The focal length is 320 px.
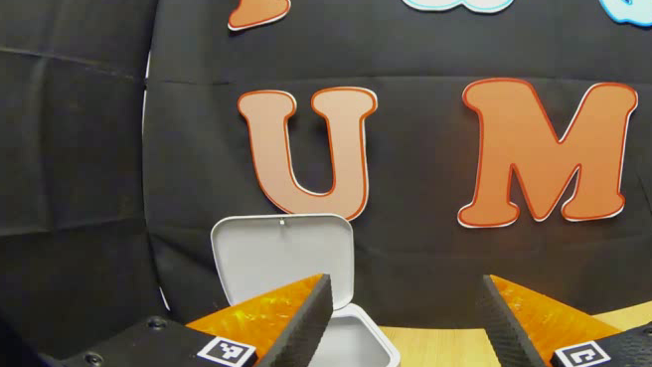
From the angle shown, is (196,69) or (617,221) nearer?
(617,221)

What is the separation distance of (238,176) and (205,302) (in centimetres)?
45.5

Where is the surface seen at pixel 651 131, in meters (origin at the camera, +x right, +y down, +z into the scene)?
(0.677, -0.086, 0.400)

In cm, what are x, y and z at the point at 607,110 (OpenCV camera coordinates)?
(55.4, -14.1, 43.3)

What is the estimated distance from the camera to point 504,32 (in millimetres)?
472

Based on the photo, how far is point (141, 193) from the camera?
30.97 inches

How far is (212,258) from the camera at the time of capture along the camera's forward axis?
80.8 cm

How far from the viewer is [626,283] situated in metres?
0.515

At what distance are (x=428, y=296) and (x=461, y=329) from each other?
0.207 metres

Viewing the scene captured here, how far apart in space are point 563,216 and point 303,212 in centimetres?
55.8

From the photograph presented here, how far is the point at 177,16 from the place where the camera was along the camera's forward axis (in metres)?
0.721

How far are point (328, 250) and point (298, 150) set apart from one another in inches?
11.30

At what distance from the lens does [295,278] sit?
0.487 metres

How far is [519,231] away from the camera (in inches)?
22.01

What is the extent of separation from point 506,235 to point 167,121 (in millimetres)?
858

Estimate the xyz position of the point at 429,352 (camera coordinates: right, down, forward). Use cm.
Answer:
(21.9, 49.3, 66.6)

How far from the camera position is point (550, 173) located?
0.500 metres

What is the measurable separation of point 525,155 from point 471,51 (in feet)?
0.828

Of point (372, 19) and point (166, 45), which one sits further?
point (166, 45)

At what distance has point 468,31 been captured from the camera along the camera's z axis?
49.4cm

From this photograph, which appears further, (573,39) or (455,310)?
(455,310)
